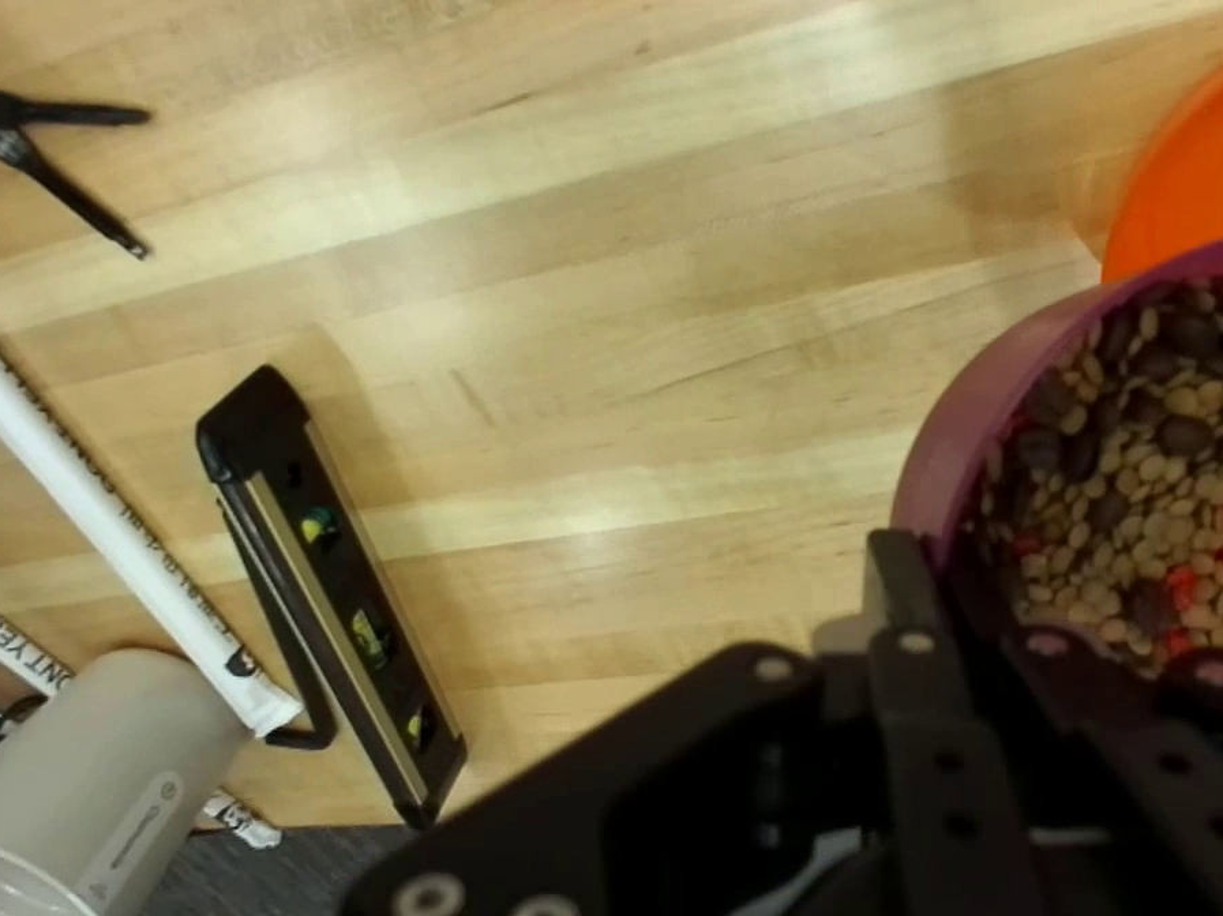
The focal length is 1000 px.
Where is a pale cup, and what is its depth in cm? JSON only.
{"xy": [104, 779], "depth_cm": 43.8}
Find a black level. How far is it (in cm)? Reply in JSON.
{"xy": [344, 599], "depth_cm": 40.7}
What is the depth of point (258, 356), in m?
0.377
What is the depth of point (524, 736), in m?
0.480
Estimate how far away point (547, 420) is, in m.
0.367
